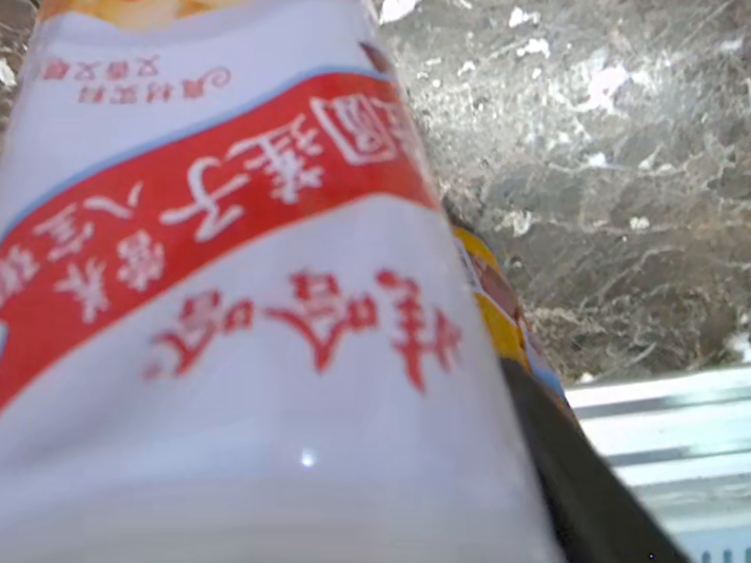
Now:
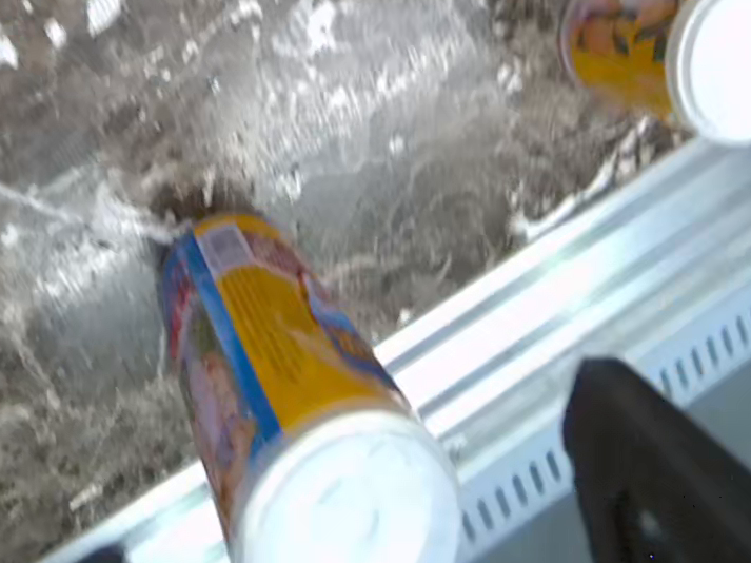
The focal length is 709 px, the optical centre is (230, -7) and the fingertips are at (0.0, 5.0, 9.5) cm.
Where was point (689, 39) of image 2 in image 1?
out of view
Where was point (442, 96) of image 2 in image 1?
[707, 195]
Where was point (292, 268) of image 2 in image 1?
[499, 295]
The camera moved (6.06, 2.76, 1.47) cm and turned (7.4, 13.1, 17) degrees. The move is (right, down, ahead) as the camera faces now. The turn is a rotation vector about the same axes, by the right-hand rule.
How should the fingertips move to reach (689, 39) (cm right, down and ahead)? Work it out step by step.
Match in image 1: out of view, so can't triangulate
Depth by eye ~ 28.7 cm
Right of the camera ~ 18.6 cm
Down from the camera ~ 1.7 cm
Offset = (right, down, depth) - fingertips = (18.6, 1.7, 28.7) - (0.0, 5.0, 9.5) = (18.6, -3.3, 19.2) cm
Would the fingertips close on that exact spot? no
